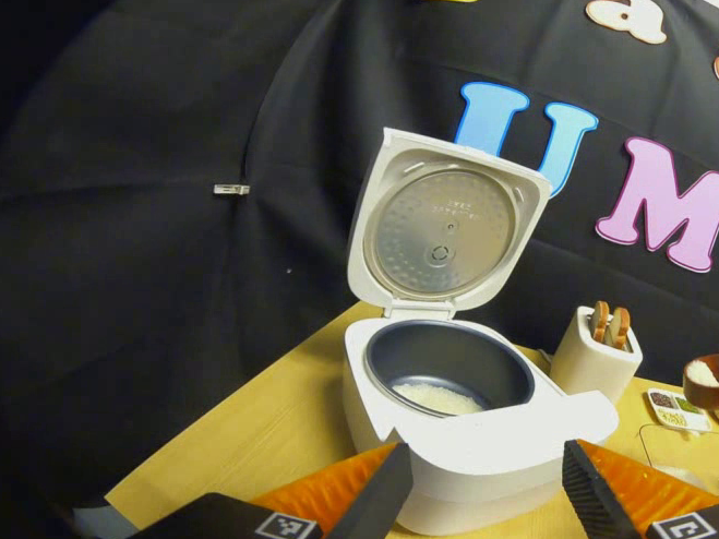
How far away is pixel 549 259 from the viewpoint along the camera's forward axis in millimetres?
717

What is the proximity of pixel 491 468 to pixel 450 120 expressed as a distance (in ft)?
2.58

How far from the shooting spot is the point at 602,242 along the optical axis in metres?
0.66

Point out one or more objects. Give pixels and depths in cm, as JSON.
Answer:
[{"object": "white rice cooker", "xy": [482, 435], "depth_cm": 20.9}]

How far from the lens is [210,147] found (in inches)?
29.29

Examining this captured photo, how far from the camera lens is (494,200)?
402mm

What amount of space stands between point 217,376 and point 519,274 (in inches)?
34.84

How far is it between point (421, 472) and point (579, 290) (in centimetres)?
70.4

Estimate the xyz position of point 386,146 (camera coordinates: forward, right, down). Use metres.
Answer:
(0.346, 0.020, -0.144)

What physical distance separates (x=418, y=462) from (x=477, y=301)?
323mm

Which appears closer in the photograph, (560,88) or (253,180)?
(560,88)

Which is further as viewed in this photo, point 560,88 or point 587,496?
point 560,88

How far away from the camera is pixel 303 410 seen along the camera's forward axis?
17.69 inches

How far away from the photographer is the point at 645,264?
618 mm

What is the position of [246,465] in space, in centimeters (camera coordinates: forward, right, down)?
(33.6, -15.7, 24.3)

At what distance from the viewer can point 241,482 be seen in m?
0.31

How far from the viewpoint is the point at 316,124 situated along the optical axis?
842 millimetres

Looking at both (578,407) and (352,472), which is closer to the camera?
(352,472)
